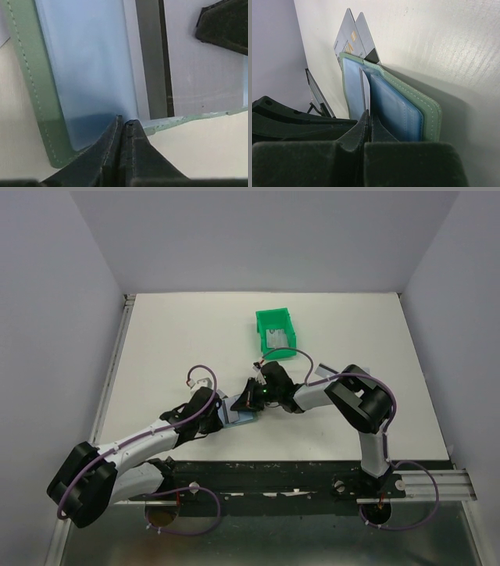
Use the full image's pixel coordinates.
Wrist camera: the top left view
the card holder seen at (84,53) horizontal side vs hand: left
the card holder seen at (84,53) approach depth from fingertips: 0.6 in
